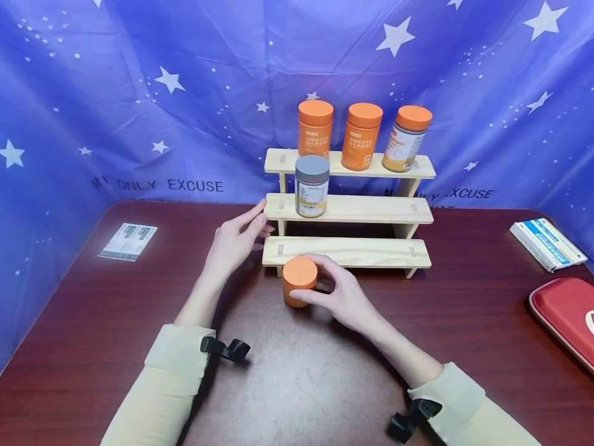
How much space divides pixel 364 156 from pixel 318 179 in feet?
0.32

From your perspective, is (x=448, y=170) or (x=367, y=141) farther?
(x=448, y=170)

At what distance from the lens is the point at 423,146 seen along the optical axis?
1.804 ft

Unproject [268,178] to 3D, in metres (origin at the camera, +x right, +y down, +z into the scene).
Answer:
(-0.060, -0.105, 0.623)

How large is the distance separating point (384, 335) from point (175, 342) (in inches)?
10.46

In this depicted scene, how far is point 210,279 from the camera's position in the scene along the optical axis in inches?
16.49

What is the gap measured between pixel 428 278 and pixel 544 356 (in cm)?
21.8

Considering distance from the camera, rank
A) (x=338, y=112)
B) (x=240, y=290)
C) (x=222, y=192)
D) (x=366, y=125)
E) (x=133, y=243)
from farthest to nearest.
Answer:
(x=222, y=192) → (x=133, y=243) → (x=240, y=290) → (x=338, y=112) → (x=366, y=125)

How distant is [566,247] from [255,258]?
2.068ft

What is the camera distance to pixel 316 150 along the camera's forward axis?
459 mm

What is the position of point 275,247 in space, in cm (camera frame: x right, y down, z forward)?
(-3.8, 4.8, 52.3)

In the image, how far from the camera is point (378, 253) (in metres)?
0.50

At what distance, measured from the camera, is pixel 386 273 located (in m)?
0.54

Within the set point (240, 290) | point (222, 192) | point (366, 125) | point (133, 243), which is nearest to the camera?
point (366, 125)

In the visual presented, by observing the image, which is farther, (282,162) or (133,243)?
(133,243)

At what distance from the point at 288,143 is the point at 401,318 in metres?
0.41

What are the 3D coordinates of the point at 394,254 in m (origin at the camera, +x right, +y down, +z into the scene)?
(0.176, 0.063, 0.504)

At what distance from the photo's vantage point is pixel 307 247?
1.711 ft

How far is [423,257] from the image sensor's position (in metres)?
0.50

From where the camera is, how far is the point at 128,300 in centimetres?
50.7

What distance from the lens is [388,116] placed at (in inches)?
18.88

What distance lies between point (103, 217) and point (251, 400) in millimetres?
489

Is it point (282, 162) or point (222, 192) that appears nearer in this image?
point (282, 162)
